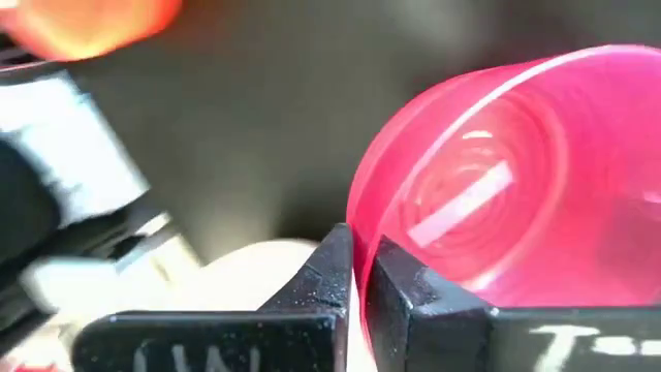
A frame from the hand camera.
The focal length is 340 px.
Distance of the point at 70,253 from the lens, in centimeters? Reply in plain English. From the viewpoint of this photo, the point at 70,253 is 66.4 centimeters away.
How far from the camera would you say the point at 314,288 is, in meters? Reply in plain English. The camera is separated from the point at 314,288 by 0.065 meters.
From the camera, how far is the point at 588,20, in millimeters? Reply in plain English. Relative to the camera, the point at 588,20 sits at a depth of 133 millimeters.
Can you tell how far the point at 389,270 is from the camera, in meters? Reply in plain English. The camera is separated from the point at 389,270 by 0.074 meters.
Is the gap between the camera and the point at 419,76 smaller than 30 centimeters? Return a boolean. True
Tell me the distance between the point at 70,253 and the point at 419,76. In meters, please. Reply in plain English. The point at 419,76 lies at a distance from the point at 70,253 of about 0.772 meters.
